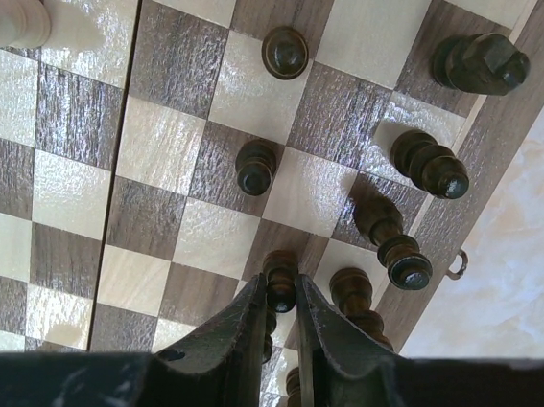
### Would a leftward sideways sweep of the gripper, in the camera's view, be the direction that could clip the small metal hook near (456, 266)?
No

### Would pushing the upright dark brown pawn near (282, 278) away from the small metal hook near (456, 266) send it rightward in this image?
No

